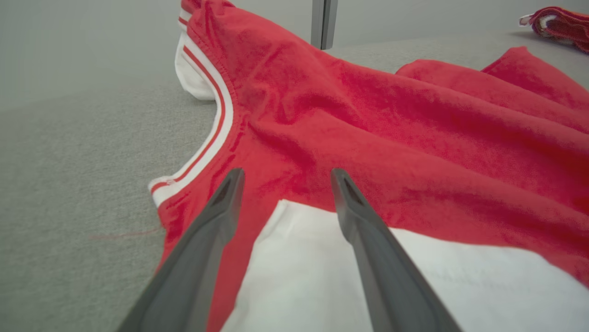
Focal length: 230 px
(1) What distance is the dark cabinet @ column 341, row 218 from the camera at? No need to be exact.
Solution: Not in view.
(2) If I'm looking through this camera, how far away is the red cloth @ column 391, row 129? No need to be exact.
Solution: 161 mm.
